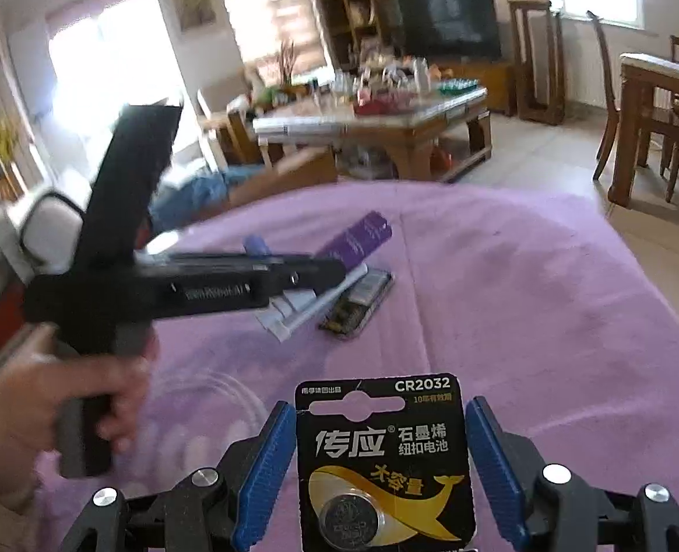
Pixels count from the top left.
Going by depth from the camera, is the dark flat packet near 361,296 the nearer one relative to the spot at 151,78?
yes

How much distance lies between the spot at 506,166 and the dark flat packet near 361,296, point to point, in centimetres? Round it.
around 207 centimetres

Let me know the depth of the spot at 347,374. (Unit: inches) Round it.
around 8 inches

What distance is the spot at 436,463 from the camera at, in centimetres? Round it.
around 10 centimetres

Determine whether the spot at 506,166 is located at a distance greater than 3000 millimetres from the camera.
no

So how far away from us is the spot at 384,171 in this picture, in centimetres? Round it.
around 187 centimetres

